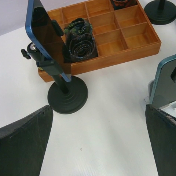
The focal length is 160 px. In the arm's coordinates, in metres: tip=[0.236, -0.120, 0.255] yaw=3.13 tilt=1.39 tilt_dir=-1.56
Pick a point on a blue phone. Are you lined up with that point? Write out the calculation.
Blue phone: at (41, 33)
Going straight down, the gripper lands at: (114, 148)
Error right in the picture: about -0.077 m
Error up in the picture: about 0.112 m
Picture right, in the arm's axes = (cos(yaw), sin(yaw)) = (cos(3.13), sin(3.13)) = (-1.000, 0.012)
Picture up, in the arm's axes = (-sin(yaw), cos(yaw)) = (-0.012, -1.000)
Move = error right * picture right + error up * picture up = -0.077 * (-1.000, 0.012) + 0.112 * (-0.012, -1.000) = (0.076, -0.113) m
New position = tip + move = (0.236, -0.120) + (0.076, -0.113) = (0.312, -0.233) m
Distance to move = sqrt(0.076^2 + (-0.113)^2) = 0.136 m
Lined up (within 0.02 m)? 0.136 >= 0.02, so no
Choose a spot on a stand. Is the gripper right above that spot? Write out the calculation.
Stand: at (174, 106)
Going straight down, the gripper lands at: (114, 148)
Error right in the picture: about 0.151 m
Error up in the picture: about 0.090 m
Picture right, in the arm's axes = (cos(yaw), sin(yaw)) = (cos(3.13), sin(3.13)) = (-1.000, 0.012)
Picture up, in the arm's axes = (-sin(yaw), cos(yaw)) = (-0.012, -1.000)
Move = error right * picture right + error up * picture up = 0.151 * (-1.000, 0.012) + 0.090 * (-0.012, -1.000) = (-0.152, -0.088) m
New position = tip + move = (0.236, -0.120) + (-0.152, -0.088) = (0.084, -0.208) m
Distance to move = sqrt((-0.152)^2 + (-0.088)^2) = 0.176 m
Lined up (within 0.02 m)? 0.176 >= 0.02, so no
